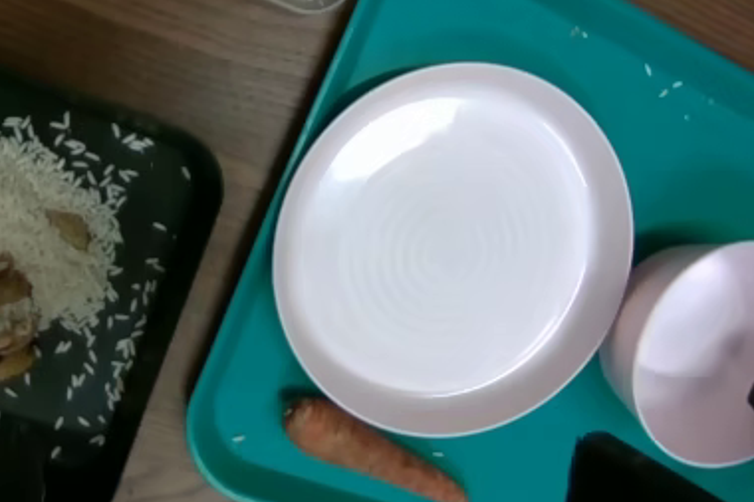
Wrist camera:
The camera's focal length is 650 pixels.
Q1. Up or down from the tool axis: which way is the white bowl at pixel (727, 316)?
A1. Go down.

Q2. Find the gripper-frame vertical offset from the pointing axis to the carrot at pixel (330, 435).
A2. Go 0.155 m down.

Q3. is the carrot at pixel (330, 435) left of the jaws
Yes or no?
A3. no

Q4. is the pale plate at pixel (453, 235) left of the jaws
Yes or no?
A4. no

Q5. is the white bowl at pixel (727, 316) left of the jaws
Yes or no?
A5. no

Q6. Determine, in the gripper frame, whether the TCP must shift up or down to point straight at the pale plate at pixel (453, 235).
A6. It's down.

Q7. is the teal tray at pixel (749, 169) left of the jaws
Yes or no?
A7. no

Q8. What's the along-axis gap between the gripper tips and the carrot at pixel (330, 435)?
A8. I'd say 0.166 m.

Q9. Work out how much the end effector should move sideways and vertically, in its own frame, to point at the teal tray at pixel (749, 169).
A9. Move 0.249 m right and 0.056 m down.

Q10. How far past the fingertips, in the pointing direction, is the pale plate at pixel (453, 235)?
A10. 0.224 m ahead.

